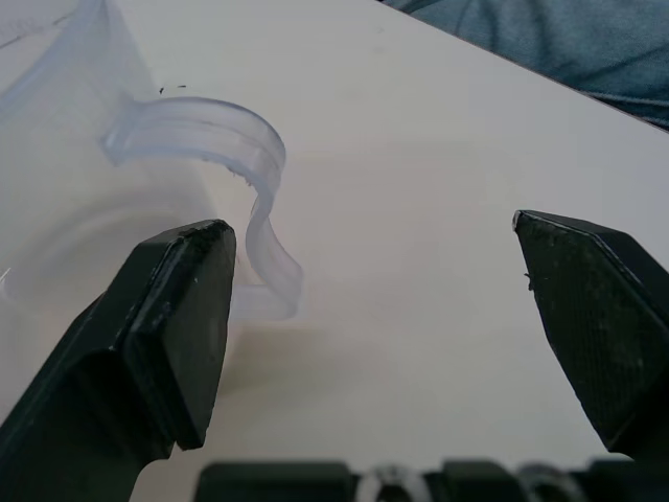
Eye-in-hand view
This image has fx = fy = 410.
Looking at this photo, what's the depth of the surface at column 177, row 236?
Roughly 0.074 meters from the viewpoint.
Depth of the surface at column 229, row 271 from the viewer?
0.092 meters, roughly.
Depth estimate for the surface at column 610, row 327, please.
Its depth is about 0.065 meters.
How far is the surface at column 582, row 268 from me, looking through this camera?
Its depth is about 0.072 meters.
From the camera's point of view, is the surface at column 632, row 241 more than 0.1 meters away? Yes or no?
No.
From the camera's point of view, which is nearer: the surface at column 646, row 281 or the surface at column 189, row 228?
That's the surface at column 646, row 281.
